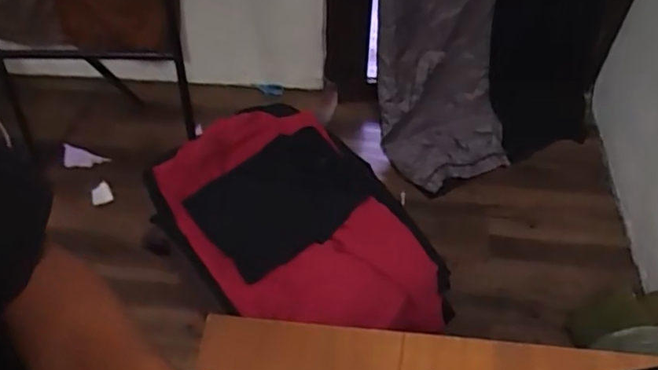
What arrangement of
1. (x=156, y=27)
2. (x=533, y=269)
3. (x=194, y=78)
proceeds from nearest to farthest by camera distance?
(x=533, y=269) → (x=156, y=27) → (x=194, y=78)

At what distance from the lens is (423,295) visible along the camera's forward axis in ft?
3.331

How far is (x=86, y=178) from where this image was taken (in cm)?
196.6

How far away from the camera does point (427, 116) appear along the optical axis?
6.794 ft

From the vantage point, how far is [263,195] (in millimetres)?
1119

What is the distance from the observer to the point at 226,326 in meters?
0.757

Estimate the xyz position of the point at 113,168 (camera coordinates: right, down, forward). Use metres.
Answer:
(-0.718, -0.055, 1.977)

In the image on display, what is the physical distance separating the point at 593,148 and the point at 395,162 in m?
0.626

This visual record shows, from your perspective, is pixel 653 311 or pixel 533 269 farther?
pixel 533 269

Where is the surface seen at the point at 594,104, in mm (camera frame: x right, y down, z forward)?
(867, -261, 2085)

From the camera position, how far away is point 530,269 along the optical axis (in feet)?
5.635

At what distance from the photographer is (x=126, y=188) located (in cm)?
192.5

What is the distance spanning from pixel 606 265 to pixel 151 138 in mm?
1438

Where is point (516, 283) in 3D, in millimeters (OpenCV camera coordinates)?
(501, 269, 1681)

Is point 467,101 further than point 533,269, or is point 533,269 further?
point 467,101

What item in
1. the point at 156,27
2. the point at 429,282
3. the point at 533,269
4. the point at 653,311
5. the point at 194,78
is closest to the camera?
the point at 429,282

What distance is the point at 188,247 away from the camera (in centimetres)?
107.8

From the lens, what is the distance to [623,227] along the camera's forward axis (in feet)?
5.944

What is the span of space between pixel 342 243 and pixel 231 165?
278 millimetres

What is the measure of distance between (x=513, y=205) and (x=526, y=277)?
260mm

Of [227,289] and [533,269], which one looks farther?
[533,269]

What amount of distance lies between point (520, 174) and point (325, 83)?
742mm

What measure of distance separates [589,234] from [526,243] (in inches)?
6.92
